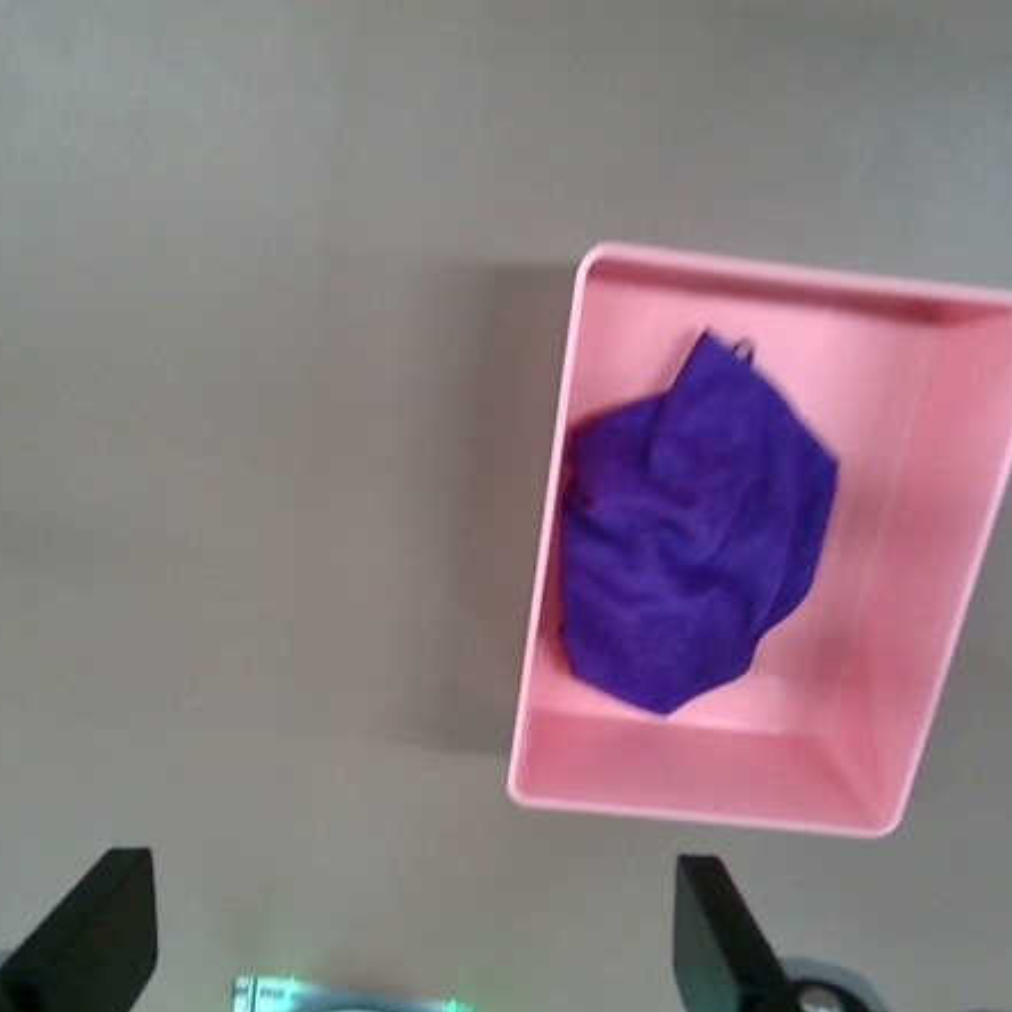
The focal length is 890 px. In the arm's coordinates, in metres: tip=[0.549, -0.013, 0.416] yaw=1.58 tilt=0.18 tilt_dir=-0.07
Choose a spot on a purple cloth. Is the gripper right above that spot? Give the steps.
Purple cloth: pixel (700, 488)
Going straight down, the gripper lands at: (467, 451)
Gap right in the image ≈ 0.144 m
Gap up in the image ≈ -0.019 m
Image right, in the arm's axes = (cos(yaw), sin(yaw)) = (cos(1.58), sin(1.58)) = (-0.009, 1.000)
Image up, in the arm's axes = (-sin(yaw), cos(yaw)) = (-1.000, -0.009)
Move = gap right × image right + gap up × image up = 0.144 × (-0.009, 1.000) + (-0.019) × (-1.000, -0.009) = (0.018, 0.144) m
Goal = tip + move = (0.549, -0.013) + (0.018, 0.144) = (0.567, 0.131) m
Length of the move = √(0.018² + 0.144²) = 0.145 m
Lined up (within 0.02 m)? 0.145 ≥ 0.02, so no
